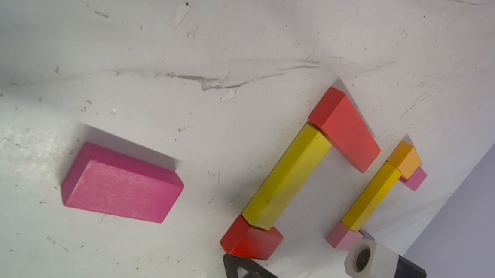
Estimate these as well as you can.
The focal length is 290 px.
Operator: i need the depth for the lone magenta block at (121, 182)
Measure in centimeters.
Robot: Around 15.1 cm.
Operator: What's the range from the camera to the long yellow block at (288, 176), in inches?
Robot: Around 9.1 in.
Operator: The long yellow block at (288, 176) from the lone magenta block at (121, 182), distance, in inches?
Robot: Around 5.2 in.
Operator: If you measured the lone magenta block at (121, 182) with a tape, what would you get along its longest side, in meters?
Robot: Around 0.061 m.
